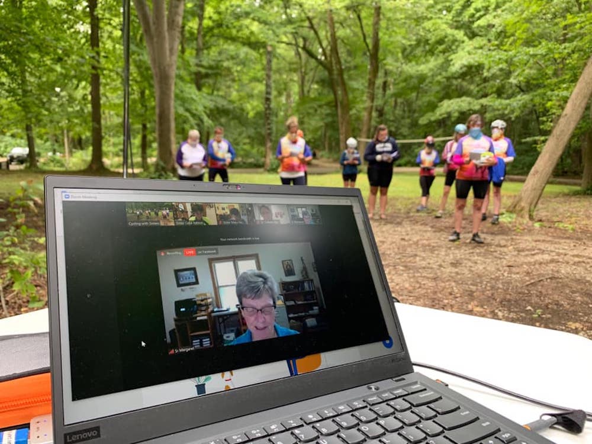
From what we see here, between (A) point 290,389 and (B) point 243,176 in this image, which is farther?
(B) point 243,176

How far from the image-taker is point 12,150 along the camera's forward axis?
60.7 inches

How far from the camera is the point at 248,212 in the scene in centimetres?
55

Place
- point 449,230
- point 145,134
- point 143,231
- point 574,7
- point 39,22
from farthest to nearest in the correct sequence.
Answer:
point 449,230 → point 145,134 → point 39,22 → point 574,7 → point 143,231

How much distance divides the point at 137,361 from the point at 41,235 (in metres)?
1.31

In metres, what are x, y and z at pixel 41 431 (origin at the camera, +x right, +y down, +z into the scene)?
(-0.28, 0.23, 0.45)

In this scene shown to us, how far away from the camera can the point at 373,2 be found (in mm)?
2246

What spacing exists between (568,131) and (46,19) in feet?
6.45

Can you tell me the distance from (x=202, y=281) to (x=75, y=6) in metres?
1.69

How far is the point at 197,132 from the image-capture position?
117 inches

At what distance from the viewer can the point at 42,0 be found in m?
1.58

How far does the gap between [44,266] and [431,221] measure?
224 cm

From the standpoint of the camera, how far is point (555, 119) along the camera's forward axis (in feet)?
4.69

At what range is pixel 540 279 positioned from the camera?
1.49 meters

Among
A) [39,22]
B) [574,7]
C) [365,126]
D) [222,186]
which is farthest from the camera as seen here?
[365,126]

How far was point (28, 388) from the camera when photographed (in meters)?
0.46

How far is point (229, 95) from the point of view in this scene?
3.06 meters

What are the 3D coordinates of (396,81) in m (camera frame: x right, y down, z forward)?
(0.61, -0.86, 2.48)

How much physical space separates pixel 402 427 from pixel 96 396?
309 millimetres

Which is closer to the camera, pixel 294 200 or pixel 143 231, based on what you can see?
pixel 143 231

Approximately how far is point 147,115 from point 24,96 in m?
0.61

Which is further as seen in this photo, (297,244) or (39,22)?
(39,22)

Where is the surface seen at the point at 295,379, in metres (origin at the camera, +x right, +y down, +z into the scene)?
(0.00, 0.19, 0.49)
